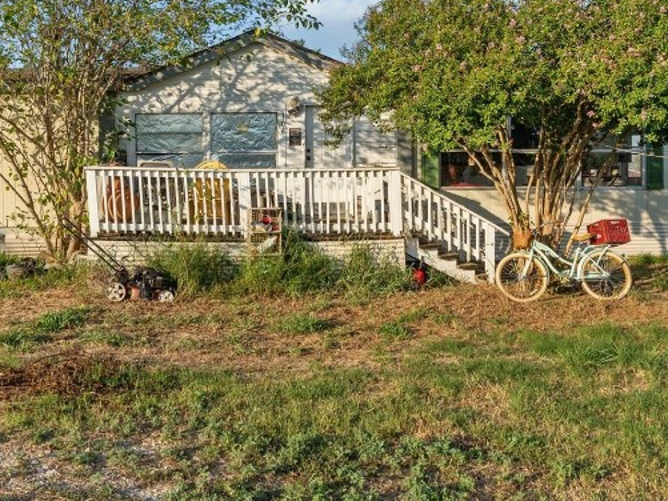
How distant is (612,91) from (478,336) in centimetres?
278

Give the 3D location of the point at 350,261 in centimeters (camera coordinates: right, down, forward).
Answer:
(16, 12, 918)

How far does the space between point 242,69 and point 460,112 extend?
4.02 meters

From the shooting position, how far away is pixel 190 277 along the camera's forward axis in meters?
8.53

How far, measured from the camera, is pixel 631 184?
12266mm

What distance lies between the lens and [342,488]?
362 centimetres

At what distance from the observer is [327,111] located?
408 inches

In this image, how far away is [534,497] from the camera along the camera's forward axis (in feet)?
11.9

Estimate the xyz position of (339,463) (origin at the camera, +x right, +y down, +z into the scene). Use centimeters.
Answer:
(1, 103, 387)

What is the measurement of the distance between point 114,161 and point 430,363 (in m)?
5.91

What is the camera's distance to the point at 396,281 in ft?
29.6

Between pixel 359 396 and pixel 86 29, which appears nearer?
pixel 359 396

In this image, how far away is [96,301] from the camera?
808 centimetres

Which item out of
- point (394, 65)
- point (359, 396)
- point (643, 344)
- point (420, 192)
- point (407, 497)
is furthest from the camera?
point (420, 192)

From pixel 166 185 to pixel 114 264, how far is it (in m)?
1.16

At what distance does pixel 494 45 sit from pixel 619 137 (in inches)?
101

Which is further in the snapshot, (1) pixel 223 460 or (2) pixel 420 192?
(2) pixel 420 192

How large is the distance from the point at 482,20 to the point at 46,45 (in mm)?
4979

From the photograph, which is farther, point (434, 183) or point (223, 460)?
point (434, 183)

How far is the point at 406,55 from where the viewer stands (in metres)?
8.33

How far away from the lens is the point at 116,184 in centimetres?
912

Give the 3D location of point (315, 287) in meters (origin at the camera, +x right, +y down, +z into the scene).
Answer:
(-0.24, 0.40, 8.85)

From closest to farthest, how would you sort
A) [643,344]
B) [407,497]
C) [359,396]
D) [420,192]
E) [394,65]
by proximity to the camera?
[407,497] < [359,396] < [643,344] < [394,65] < [420,192]
